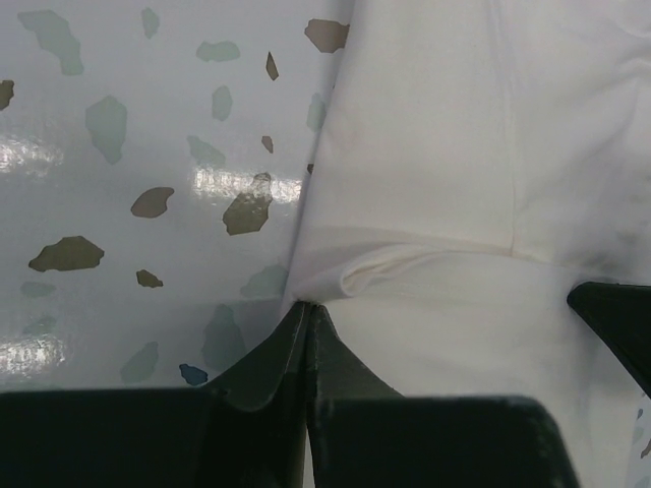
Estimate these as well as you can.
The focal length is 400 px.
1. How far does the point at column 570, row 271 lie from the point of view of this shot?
7.8 inches
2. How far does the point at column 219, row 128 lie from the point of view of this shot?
5.3 inches
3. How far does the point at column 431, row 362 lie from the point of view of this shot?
6.7 inches
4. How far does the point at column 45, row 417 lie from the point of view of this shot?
1.3 inches
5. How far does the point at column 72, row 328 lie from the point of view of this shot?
4.9 inches
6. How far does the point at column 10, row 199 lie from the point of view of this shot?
4.4 inches
